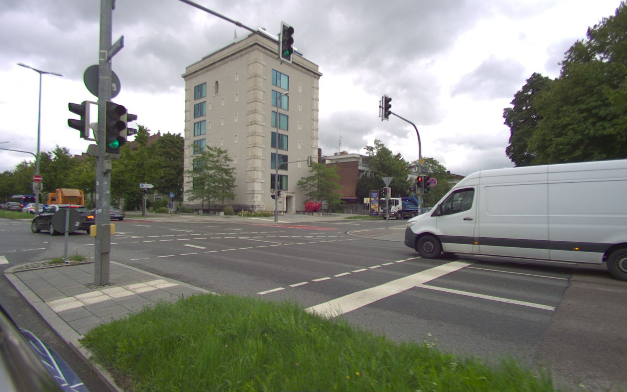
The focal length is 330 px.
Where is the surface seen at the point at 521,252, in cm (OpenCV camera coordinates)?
(527, 138, 809)

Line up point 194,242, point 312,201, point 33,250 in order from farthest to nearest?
1. point 312,201
2. point 194,242
3. point 33,250

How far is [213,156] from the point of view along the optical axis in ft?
158

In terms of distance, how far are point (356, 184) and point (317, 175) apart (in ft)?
57.2

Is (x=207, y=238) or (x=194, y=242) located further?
(x=207, y=238)

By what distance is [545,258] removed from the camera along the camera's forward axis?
25.6ft

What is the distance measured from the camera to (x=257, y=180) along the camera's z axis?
1666 inches

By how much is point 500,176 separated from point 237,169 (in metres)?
38.6

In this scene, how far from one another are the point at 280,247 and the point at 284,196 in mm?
33392

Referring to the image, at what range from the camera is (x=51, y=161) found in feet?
201

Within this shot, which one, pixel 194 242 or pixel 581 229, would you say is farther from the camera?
pixel 194 242

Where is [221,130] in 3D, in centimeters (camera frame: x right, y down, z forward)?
(-1257, -905, 4701)

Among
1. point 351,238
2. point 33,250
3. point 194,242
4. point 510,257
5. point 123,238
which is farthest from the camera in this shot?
point 351,238

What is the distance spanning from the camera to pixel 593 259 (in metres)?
7.20

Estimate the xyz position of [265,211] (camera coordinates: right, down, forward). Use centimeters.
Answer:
(-566, 219, 4307)

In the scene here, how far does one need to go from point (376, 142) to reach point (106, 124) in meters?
60.5

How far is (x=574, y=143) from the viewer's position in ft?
61.0

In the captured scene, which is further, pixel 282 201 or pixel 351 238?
pixel 282 201

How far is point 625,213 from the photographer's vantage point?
692 cm

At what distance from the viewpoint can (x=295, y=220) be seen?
40.6 metres

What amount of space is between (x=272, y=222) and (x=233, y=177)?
12040mm

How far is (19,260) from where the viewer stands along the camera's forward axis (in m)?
8.74

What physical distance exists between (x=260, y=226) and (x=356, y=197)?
3236 centimetres
